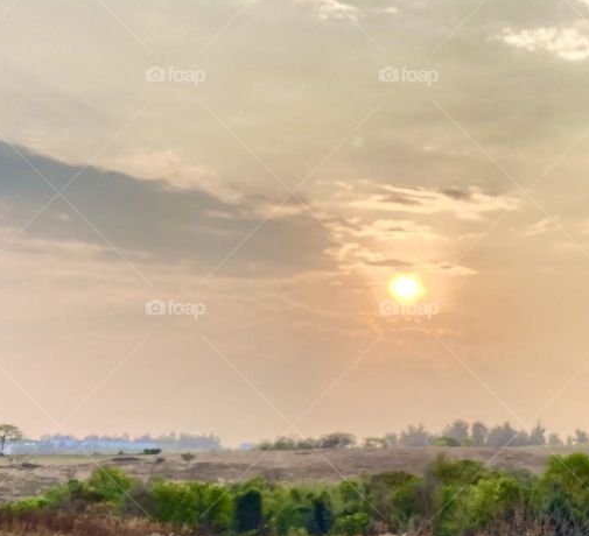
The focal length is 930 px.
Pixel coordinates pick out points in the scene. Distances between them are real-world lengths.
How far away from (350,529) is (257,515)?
4.83 meters

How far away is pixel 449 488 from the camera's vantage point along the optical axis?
43.5 m

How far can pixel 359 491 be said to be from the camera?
49275 mm

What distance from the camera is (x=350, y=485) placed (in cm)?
5098

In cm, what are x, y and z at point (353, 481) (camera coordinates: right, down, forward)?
(354, 1251, 5432)

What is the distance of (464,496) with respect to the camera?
41206 mm

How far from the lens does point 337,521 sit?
1785 inches

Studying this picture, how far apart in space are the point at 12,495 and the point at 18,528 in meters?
45.1

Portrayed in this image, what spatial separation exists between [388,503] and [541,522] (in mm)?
30772

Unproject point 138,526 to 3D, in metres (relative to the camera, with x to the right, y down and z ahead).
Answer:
(-5.49, 9.22, 34.03)

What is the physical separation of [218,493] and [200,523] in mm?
2855

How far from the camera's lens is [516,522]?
1550 centimetres

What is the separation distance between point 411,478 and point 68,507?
16.6m

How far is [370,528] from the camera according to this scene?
147 ft

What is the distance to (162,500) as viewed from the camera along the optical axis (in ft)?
144

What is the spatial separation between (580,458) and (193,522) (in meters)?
17.4

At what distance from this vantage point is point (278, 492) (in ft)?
164

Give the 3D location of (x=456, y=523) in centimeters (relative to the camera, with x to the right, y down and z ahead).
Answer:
(702, 1106, 3975)
